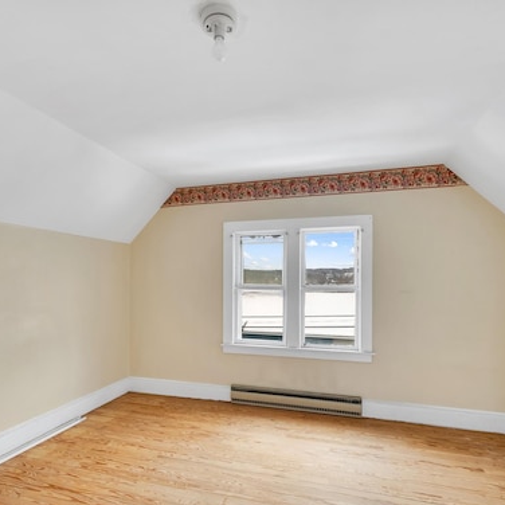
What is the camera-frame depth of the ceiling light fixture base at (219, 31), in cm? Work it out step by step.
Opposite edges: (201, 4), (223, 58)
Physical size across the line of sight: about 24.0 cm
Size in pixels = sqrt((223 - 201)^2 + (58 - 4)^2) = 58 px
Focal length: about 370 px
Depth = focal length * physical size / size in pixels = 370 * 24.0 / 58 = 153.1 cm
